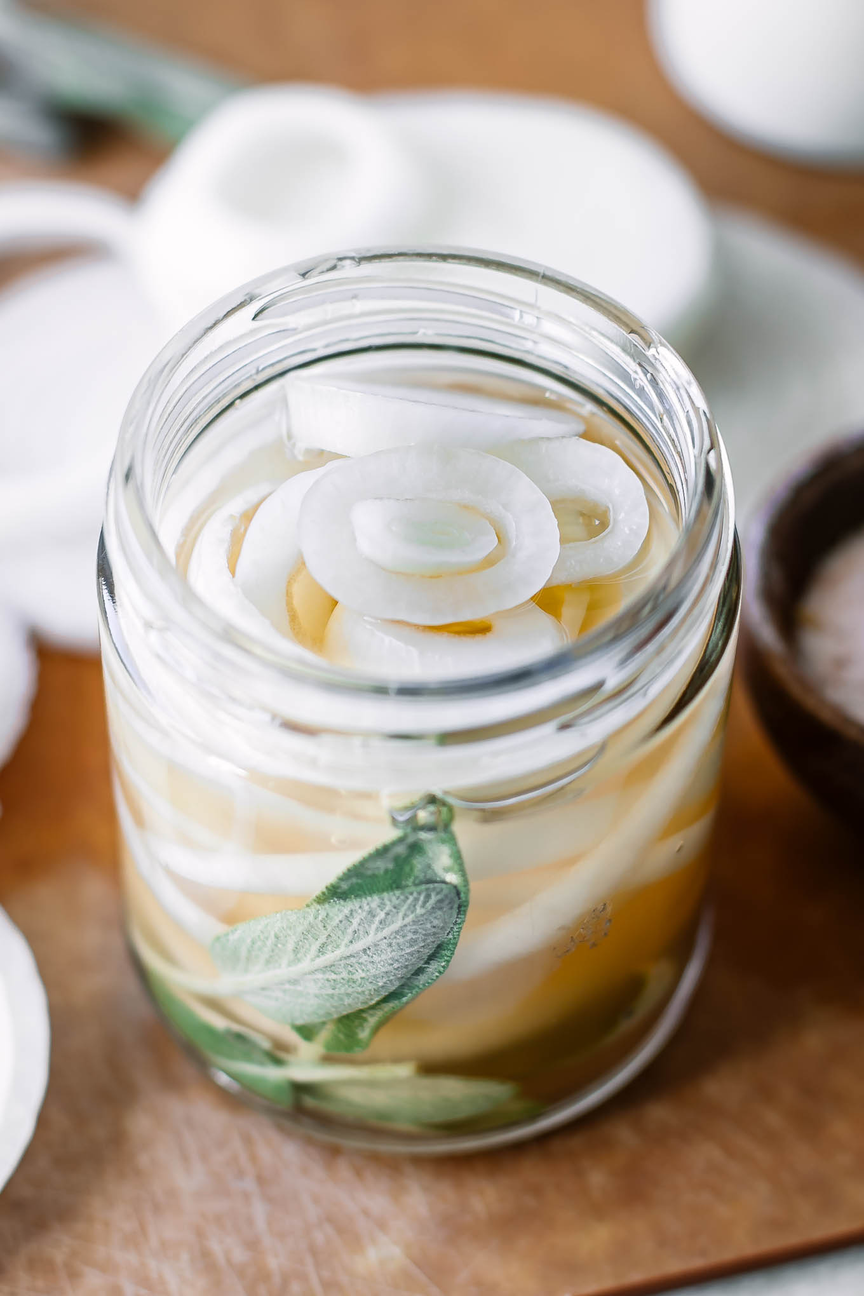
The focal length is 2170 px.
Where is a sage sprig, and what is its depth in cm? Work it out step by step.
Location: (336, 1077)
Edges: (162, 1012), (519, 1113)
Apparent size = sqrt((519 - 162)^2 + (1113 - 1012)^2) = 371 px
Actual size ≈ 5.2 cm
Distance = focal length * actual size / apparent size = 2170 * 5.2 / 371 = 30.4 cm
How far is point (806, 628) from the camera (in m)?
0.35
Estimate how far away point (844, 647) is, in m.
0.34
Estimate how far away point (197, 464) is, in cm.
30.6
